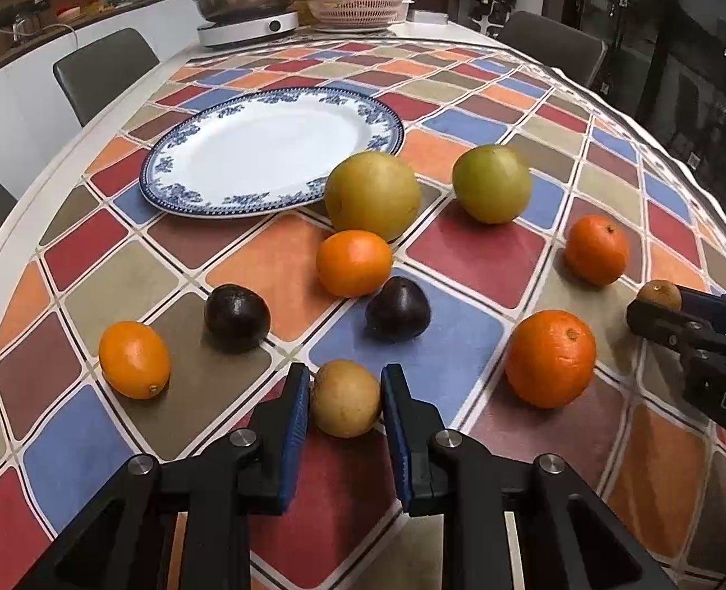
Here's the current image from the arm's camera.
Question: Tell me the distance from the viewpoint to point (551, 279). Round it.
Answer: 7 in.

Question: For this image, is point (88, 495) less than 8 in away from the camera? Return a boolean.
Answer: true

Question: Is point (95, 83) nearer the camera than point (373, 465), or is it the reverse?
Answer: Point (373, 465) is the nearer one.

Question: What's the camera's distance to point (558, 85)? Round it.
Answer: I'd estimate 18 in.

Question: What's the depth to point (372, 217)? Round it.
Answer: Maybe 6 in.

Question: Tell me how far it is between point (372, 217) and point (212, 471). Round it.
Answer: Looks like 5 in.

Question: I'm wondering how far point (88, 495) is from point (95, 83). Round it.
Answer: It comes to 35 in.

